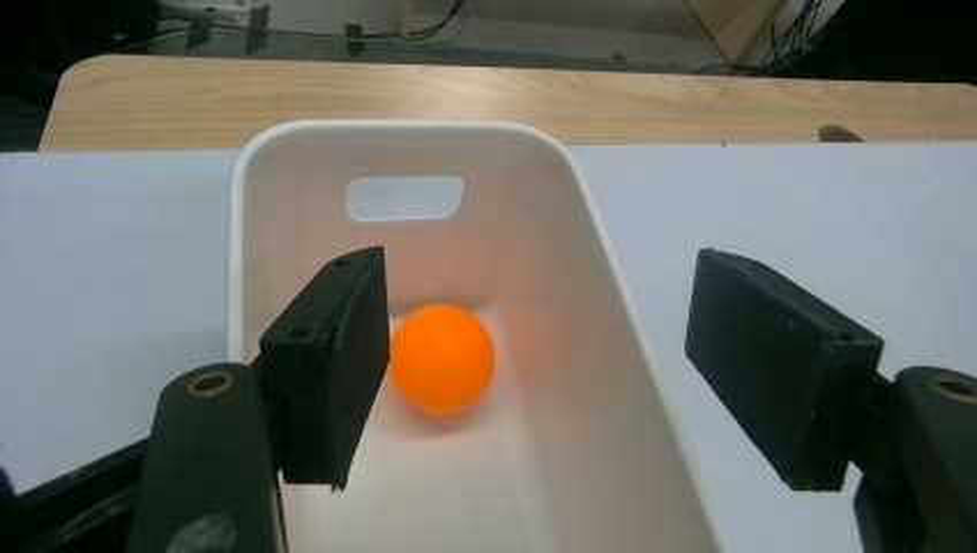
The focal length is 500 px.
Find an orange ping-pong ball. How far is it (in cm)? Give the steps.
Pixel: (443, 353)
Endpoints: (442, 305), (442, 413)
Size in the image = 413 - 305 = 108 px
Physical size ≈ 4.2 cm
Depth = focal length · physical size / size in the image = 500 · 4.2 / 108 = 19.4 cm
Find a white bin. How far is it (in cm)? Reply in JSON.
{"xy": [547, 471], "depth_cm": 18.8}
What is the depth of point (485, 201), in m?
0.185
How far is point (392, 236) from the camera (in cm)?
18.9
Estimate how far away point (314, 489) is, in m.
0.179
